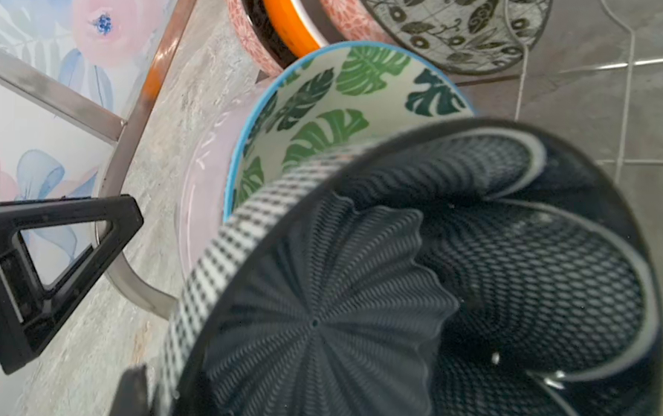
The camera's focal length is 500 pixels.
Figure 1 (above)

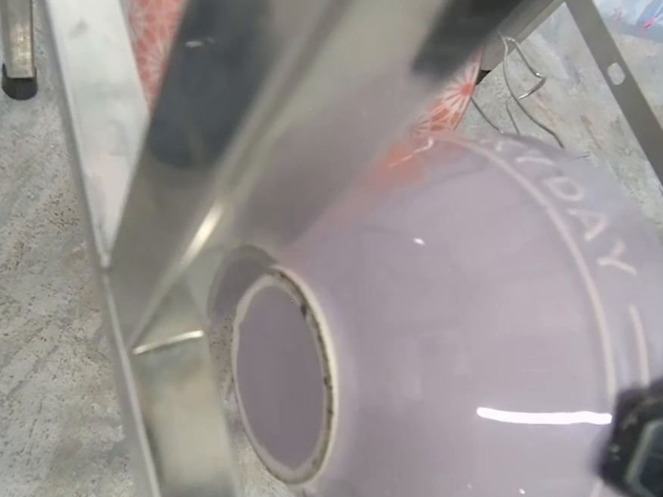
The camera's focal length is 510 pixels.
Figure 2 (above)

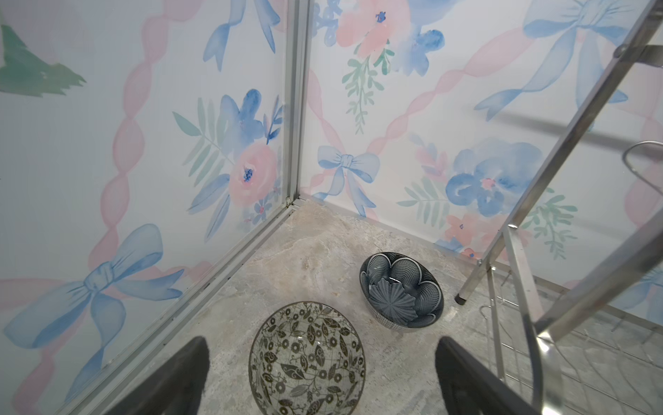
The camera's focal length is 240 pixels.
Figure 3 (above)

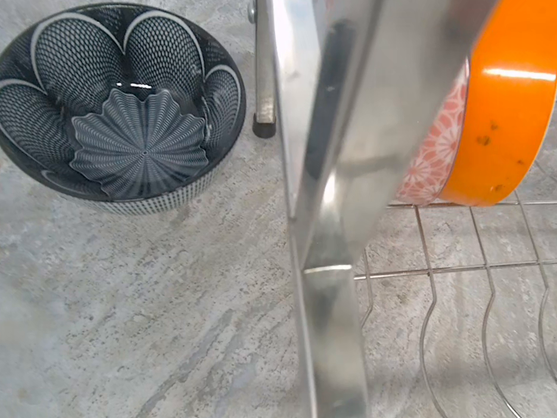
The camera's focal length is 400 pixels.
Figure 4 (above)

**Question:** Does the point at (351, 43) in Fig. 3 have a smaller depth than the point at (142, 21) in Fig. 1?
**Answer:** yes

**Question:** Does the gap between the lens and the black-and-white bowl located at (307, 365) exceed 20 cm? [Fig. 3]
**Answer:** yes

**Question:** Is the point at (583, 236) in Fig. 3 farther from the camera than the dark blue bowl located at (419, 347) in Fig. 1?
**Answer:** yes

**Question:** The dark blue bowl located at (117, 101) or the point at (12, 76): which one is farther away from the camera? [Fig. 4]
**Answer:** dark blue bowl located at (117, 101)

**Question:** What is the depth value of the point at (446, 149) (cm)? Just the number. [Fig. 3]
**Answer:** 45

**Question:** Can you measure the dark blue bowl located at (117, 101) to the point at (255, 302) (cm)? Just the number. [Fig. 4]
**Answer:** 14

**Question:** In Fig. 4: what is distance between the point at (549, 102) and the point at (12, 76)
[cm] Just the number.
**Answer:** 24

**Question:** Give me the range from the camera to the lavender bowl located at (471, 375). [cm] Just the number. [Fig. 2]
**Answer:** 10

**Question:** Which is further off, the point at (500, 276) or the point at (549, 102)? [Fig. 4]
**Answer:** point at (500, 276)

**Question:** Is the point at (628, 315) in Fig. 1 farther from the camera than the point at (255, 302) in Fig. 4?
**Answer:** no

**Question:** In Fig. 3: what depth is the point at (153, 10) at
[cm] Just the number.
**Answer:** 22

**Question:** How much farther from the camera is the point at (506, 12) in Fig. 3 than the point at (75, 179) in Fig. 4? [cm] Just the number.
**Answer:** 11

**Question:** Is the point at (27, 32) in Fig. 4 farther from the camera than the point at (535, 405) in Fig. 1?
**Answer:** yes

